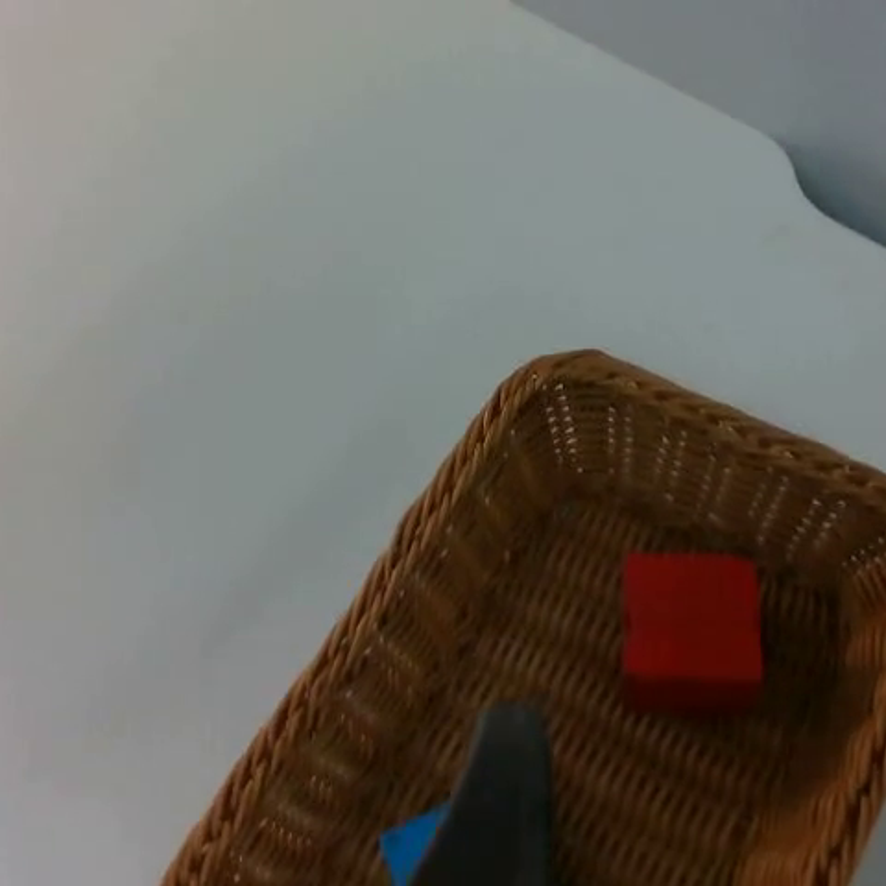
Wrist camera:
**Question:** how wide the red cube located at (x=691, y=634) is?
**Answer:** Approx. 4.9 cm.

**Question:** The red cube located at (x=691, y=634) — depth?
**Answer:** Approx. 40.9 cm.

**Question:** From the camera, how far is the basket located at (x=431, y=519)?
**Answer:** Approx. 43.9 cm.

